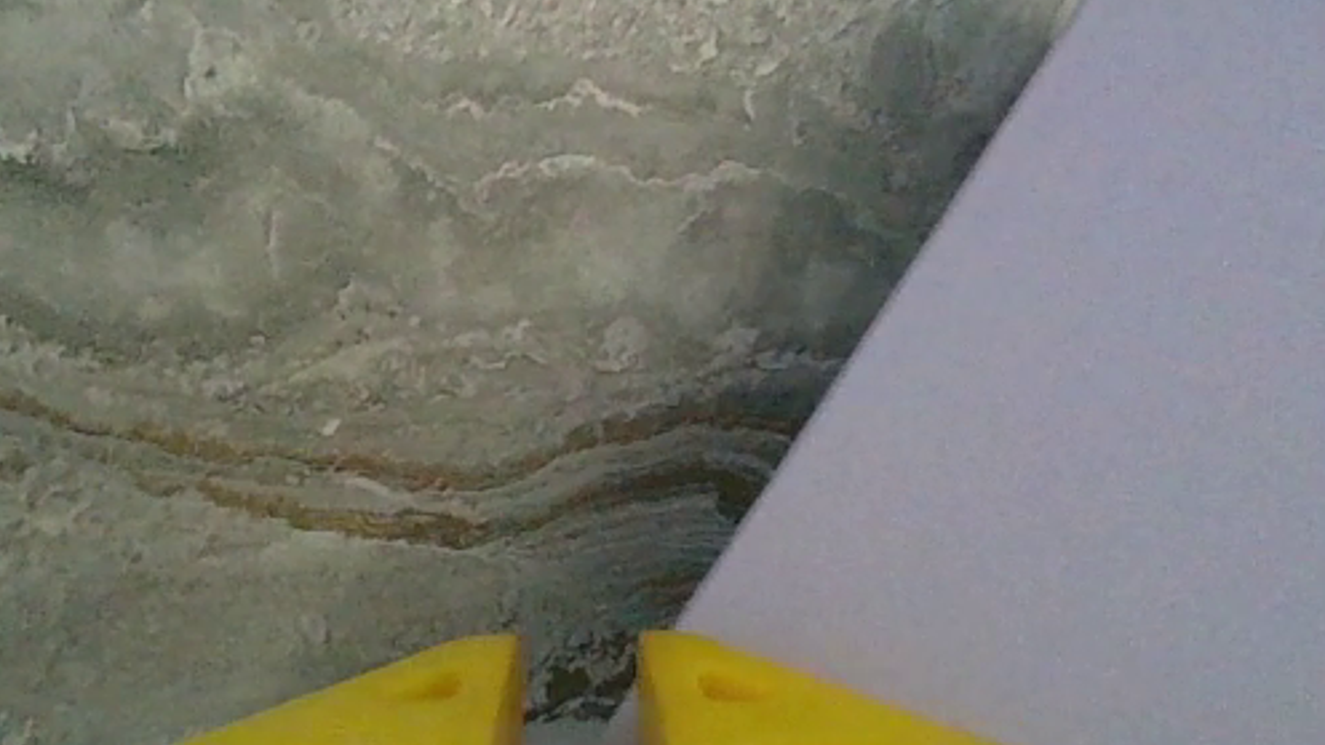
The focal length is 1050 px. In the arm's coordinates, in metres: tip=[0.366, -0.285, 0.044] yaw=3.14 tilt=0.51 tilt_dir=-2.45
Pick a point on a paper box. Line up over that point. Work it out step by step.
Paper box: pixel (1083, 407)
Going straight down, the gripper lands at: (479, 583)
Error right in the image ≈ 0.044 m
Error up in the image ≈ 0.025 m
Image right, in the arm's axes = (cos(yaw), sin(yaw)) = (cos(3.14), sin(3.14)) = (-1.000, 0.002)
Image up, in the arm's axes = (-sin(yaw), cos(yaw)) = (-0.002, -1.000)
Move = error right · image right + error up · image up = 0.044 · (-1.000, 0.002) + 0.025 · (-0.002, -1.000) = (-0.044, -0.025) m
Goal = tip + move = (0.366, -0.285) + (-0.044, -0.025) = (0.322, -0.310) m
Length of the move = √((-0.044)² + (-0.025)²) = 0.051 m
Lined up before the move (within 0.02 m)? 0.051 ≥ 0.02, so no
